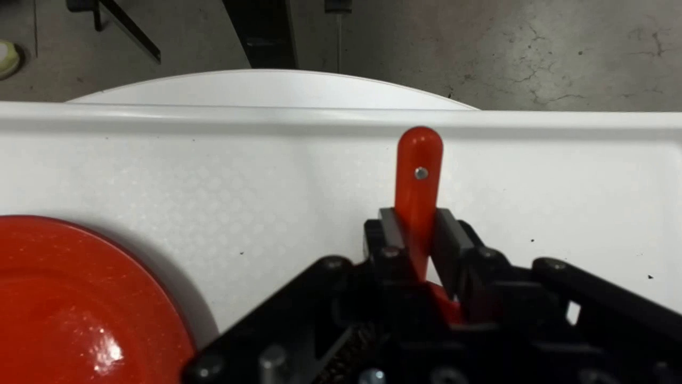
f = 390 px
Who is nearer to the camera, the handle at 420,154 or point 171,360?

the handle at 420,154

